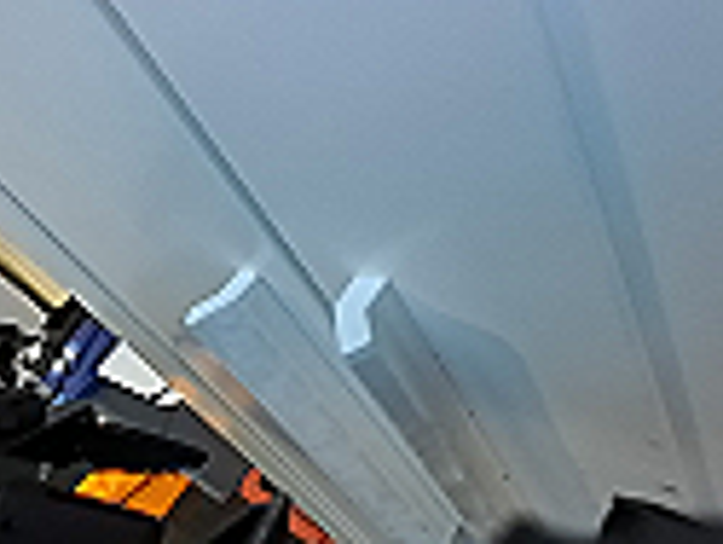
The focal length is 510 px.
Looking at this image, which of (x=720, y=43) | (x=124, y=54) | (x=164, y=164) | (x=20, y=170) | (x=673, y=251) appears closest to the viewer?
(x=720, y=43)

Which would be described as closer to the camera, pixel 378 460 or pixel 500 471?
pixel 500 471

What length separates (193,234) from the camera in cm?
21.2

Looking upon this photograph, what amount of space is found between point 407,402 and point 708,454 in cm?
7.6

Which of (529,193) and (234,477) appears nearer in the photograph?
(529,193)

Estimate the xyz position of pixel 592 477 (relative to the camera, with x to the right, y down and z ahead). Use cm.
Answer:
(7.6, 6.8, 16.5)

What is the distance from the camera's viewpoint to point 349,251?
0.151 m

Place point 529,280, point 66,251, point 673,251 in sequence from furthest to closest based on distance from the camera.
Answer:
1. point 66,251
2. point 529,280
3. point 673,251

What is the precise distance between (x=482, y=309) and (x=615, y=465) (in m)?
0.069

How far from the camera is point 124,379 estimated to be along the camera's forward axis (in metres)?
1.114

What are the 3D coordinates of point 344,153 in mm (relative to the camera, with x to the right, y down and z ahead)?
(-4, -29, 122)

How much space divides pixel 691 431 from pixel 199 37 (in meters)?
0.153

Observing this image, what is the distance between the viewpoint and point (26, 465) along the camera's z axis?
26.0cm

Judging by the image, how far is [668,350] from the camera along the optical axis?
0.107 m

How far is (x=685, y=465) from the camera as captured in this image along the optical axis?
0.132 meters

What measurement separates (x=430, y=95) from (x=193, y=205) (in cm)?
12.1

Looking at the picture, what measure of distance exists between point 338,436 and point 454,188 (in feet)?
0.513

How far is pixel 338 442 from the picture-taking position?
232mm

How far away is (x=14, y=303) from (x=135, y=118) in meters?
2.000

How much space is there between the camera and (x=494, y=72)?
3.37 inches

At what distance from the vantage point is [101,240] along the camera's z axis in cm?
30.0

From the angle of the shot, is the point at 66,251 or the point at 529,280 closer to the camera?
the point at 529,280

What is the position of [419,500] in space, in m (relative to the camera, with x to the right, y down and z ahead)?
(0.030, 0.119, 0.262)
